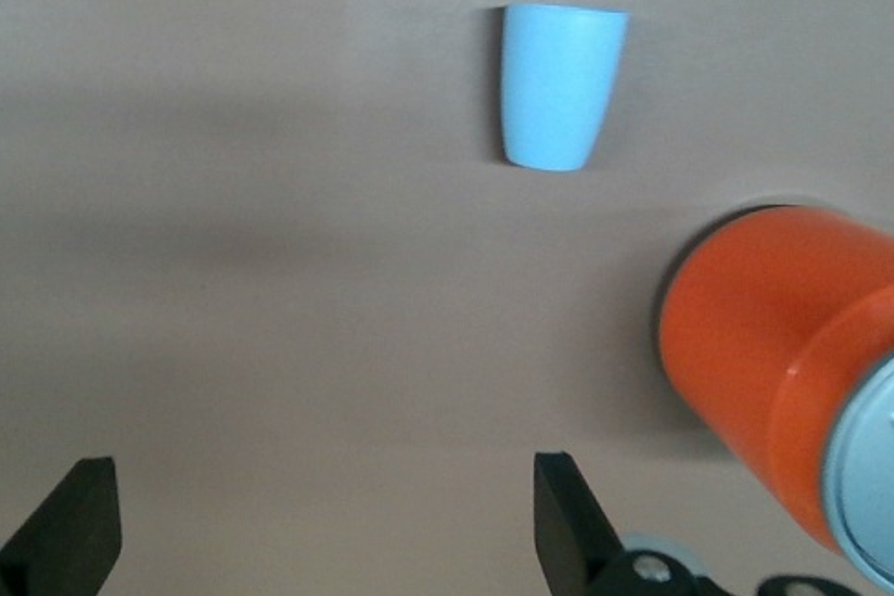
Q1. Should the operator aim the camera further right or left to frame the grey pull-tab lid in the middle? Format: JSON
A1. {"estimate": "right"}

Q2. An instruction says 'move ___ from the cup to reach the grey pull-tab lid' in the camera's view. Which word would make it wrong, left or right? Format: JSON
A2. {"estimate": "left"}

